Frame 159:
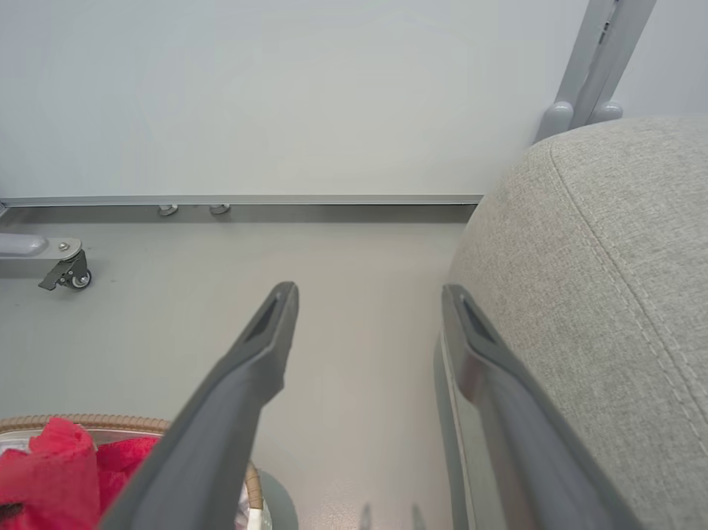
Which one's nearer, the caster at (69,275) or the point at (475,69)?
point at (475,69)
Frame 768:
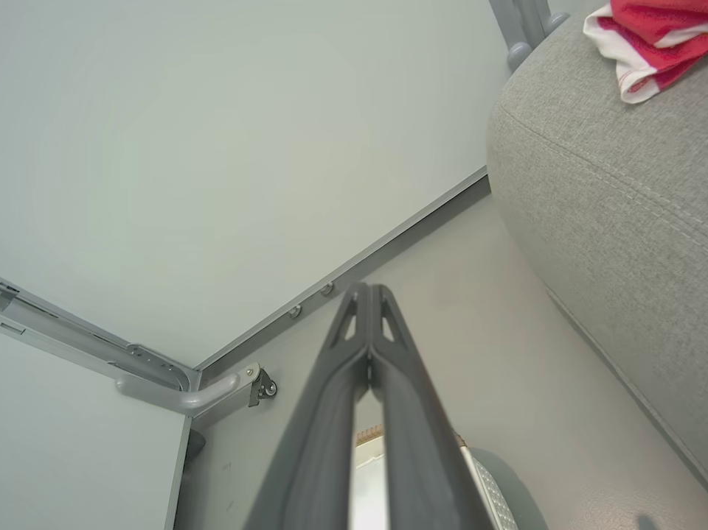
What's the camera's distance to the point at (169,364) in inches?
33.6
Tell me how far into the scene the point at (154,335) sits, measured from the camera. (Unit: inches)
31.6
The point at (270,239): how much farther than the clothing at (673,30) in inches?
20.0
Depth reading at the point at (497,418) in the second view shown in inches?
18.8
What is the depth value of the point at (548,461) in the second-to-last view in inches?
2.3
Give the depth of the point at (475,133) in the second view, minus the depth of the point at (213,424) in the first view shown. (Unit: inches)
22.1
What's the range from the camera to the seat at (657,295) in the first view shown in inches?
6.1
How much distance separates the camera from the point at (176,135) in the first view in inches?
21.0
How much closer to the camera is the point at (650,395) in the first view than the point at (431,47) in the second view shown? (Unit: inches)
15.5
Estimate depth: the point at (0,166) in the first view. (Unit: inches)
22.9
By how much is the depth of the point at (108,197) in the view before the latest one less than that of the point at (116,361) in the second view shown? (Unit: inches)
5.3
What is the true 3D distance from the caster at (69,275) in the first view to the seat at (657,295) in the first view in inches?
27.7
